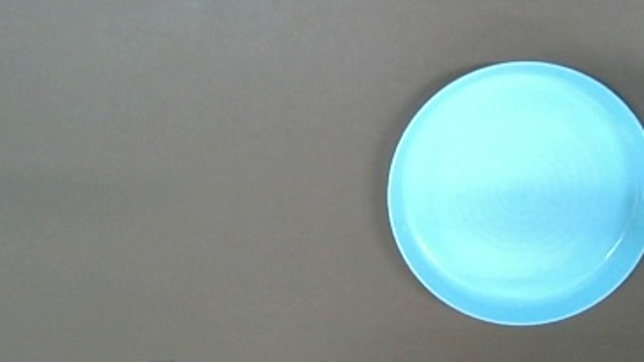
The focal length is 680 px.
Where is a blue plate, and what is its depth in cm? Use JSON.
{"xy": [525, 178], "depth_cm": 47.8}
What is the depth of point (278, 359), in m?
0.510
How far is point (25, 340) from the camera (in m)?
0.513
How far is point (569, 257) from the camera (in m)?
0.486
